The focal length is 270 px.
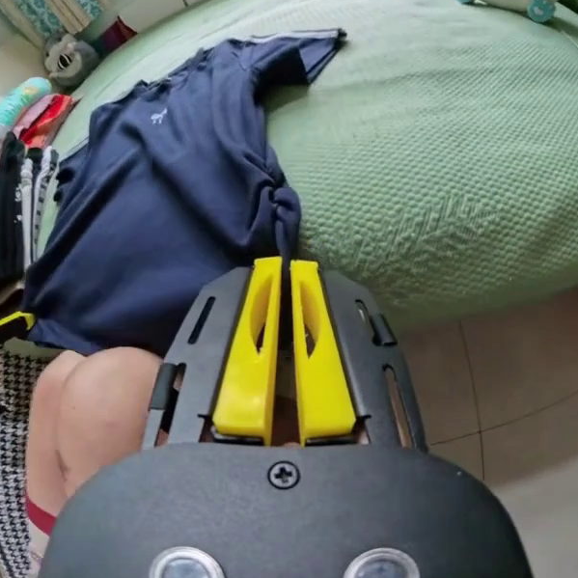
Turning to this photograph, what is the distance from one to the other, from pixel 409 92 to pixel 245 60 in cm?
28.5

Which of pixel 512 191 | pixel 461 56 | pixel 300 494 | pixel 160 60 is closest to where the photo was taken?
pixel 300 494

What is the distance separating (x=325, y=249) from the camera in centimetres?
24.1

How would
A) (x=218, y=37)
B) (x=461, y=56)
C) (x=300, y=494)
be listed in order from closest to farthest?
(x=300, y=494) → (x=461, y=56) → (x=218, y=37)

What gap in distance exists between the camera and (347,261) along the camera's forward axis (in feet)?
0.776

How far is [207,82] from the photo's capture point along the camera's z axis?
1.212ft

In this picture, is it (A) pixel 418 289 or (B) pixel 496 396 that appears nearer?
(A) pixel 418 289

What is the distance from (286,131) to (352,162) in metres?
0.101

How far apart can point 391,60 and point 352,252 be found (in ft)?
0.977

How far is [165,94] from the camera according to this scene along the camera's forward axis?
43.9 centimetres

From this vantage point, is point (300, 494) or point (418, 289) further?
point (418, 289)

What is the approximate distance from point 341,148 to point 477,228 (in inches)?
6.20

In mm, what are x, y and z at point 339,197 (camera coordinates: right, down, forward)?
(47, -85, 239)

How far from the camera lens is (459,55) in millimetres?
246

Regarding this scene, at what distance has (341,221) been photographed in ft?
0.774

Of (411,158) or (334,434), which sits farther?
(411,158)

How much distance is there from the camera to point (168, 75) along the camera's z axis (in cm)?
46.5

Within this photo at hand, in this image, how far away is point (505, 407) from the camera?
0.518 metres

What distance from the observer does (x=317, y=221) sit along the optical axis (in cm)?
24.3

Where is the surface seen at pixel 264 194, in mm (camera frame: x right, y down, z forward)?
(-22, -84, 230)

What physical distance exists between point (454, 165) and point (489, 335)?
56.3 centimetres

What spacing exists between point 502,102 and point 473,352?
57.1 cm

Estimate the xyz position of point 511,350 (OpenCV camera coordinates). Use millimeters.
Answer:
(574, 169, 546)
